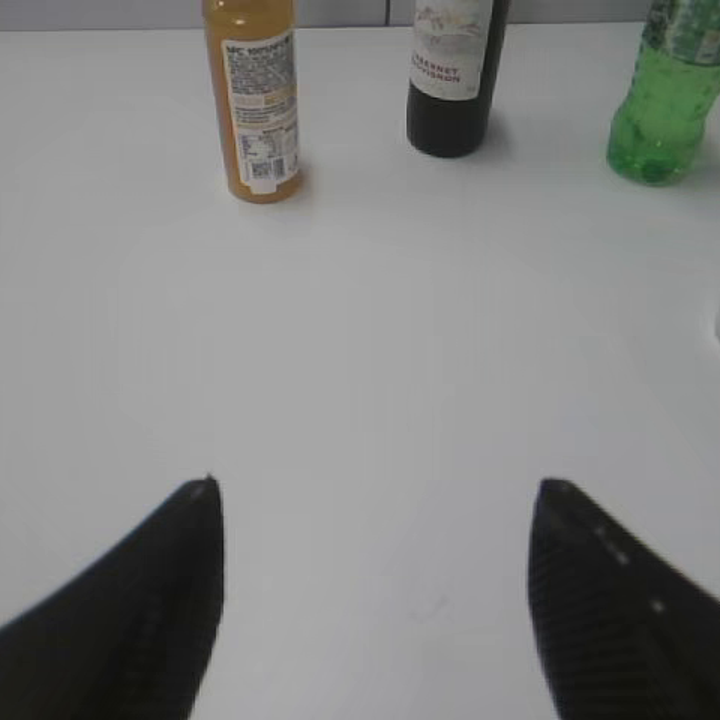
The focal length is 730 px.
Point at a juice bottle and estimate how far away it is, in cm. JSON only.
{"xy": [255, 101], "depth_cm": 44.3}
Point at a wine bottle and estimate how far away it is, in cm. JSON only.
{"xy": [452, 78], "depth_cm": 48.9}
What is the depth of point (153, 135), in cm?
55.3
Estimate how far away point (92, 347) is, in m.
0.425
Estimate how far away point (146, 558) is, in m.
0.091
